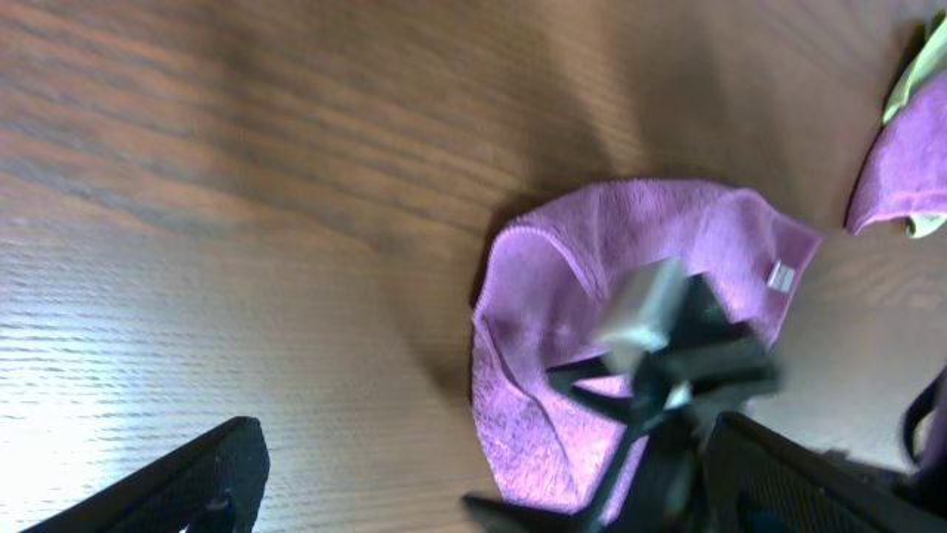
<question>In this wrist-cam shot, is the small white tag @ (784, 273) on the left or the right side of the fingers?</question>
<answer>right</answer>
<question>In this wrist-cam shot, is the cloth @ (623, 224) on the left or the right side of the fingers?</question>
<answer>right</answer>
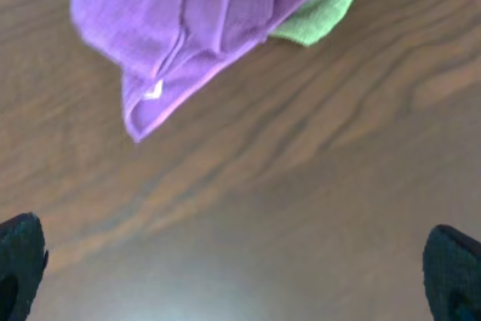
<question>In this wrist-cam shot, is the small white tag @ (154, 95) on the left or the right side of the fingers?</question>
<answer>left</answer>
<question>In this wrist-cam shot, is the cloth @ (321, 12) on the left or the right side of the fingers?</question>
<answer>right</answer>
